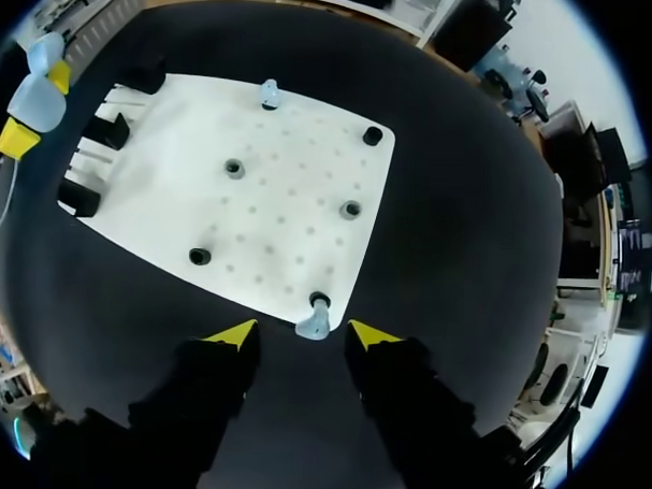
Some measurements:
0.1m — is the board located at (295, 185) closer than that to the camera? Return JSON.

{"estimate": false}

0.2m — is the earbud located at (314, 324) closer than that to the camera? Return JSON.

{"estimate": true}

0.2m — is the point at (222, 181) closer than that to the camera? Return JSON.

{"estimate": true}

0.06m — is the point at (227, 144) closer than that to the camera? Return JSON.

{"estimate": false}

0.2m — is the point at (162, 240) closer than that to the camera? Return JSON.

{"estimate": true}

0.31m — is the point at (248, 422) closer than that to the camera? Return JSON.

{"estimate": true}

